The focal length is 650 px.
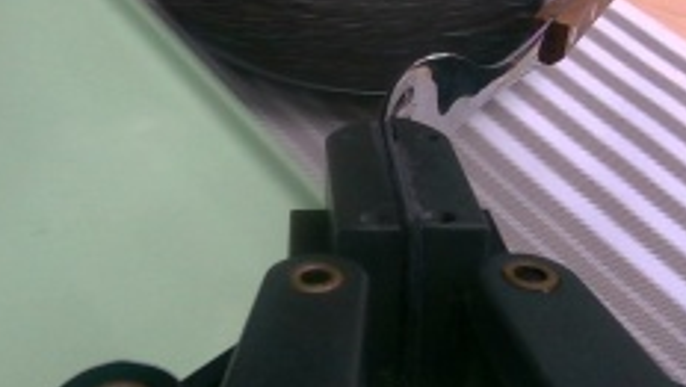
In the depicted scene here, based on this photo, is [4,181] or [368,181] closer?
[368,181]

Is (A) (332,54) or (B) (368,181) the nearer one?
(B) (368,181)

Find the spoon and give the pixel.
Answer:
[524, 51]

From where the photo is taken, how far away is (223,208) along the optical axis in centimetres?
24.7

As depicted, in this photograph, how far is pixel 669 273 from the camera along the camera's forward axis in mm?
260

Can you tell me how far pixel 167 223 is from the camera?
9.51 inches

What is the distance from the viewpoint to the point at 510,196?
27.1 cm

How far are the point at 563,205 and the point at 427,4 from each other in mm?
119

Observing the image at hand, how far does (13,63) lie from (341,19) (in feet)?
0.492

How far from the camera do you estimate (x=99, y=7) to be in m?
0.301

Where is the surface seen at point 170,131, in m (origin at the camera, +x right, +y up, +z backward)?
(-0.072, 0.026, -0.264)

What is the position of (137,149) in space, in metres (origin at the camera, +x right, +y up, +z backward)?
(-0.084, 0.018, -0.258)

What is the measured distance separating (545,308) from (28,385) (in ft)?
0.617

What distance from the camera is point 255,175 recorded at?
0.257 m

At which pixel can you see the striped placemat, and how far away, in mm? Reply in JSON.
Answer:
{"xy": [643, 181], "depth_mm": 285}

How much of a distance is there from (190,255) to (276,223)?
3.4 centimetres

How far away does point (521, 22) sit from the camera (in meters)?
0.310

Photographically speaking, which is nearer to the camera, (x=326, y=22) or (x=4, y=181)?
(x=4, y=181)

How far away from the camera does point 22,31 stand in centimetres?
28.7
